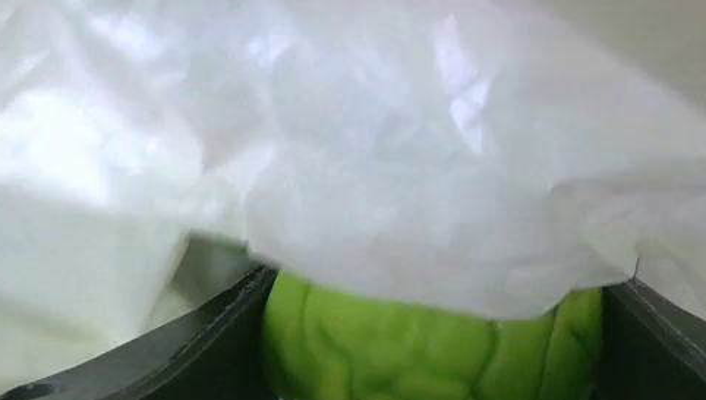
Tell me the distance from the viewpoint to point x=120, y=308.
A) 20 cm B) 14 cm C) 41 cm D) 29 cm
A
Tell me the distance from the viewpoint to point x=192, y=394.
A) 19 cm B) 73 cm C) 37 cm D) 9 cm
D
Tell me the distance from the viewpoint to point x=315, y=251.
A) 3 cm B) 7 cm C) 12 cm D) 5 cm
C
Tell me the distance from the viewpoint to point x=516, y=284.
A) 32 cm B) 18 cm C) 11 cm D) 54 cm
C
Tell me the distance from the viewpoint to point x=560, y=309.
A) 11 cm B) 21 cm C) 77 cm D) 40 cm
A
